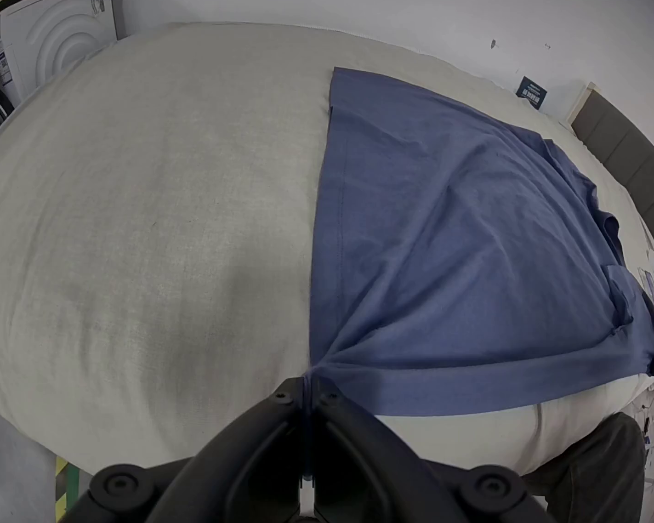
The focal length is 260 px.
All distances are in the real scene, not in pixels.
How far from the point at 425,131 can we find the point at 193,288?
297 mm

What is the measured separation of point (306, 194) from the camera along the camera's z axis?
7.96 inches

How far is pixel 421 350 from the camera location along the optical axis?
0.518 feet

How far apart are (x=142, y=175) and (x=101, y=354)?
0.501 ft

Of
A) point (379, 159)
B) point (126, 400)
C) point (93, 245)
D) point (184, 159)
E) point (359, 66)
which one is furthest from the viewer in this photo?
point (359, 66)

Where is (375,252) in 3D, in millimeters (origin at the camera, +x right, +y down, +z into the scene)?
(34, -6, 182)

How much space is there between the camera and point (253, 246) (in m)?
0.17

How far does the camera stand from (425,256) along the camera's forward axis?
0.19 metres

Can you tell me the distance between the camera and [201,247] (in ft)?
0.54

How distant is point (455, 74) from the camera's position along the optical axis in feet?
2.01

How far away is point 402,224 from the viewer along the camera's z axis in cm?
19.8

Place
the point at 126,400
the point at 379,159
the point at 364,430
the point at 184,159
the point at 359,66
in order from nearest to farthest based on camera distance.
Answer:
the point at 364,430 → the point at 126,400 → the point at 184,159 → the point at 379,159 → the point at 359,66

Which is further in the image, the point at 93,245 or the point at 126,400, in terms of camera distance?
the point at 93,245

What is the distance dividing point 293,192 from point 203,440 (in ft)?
0.60

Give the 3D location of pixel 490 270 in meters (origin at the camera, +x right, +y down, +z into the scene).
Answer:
(0.139, 0.007, 0.195)

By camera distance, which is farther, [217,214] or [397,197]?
[397,197]

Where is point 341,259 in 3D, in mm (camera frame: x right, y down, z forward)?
(10, -1, 178)

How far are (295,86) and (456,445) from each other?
0.42m

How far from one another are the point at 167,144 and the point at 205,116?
59 millimetres

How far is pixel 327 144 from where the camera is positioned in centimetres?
23.7

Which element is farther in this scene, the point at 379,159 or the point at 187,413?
the point at 379,159

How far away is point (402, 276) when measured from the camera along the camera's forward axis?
0.588 ft

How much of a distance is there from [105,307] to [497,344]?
28.6 centimetres
